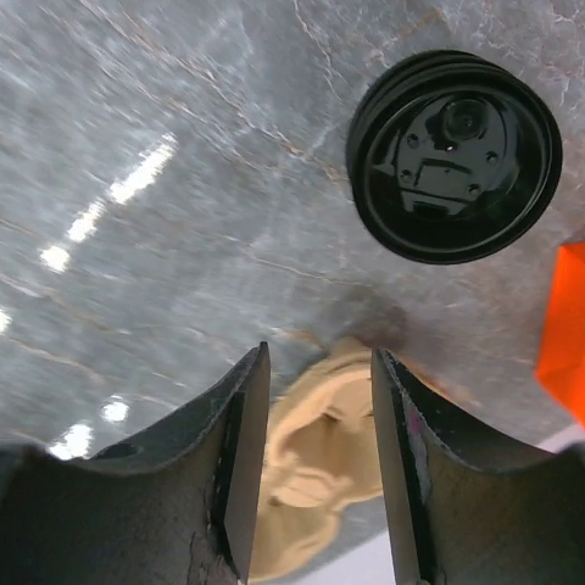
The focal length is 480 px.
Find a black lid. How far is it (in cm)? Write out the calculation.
Pixel: (452, 157)
Endpoints: (358, 107), (540, 216)
Size in pixels = √((540 - 358)² + (216 - 107)²) = 212 px
Physical size ≈ 9.8 cm
Distance = focal length × physical size / size in pixels = 480 × 9.8 / 212 = 22.2 cm
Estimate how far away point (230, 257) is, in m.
0.274
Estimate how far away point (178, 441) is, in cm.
7.9
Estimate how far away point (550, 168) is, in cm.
21.0
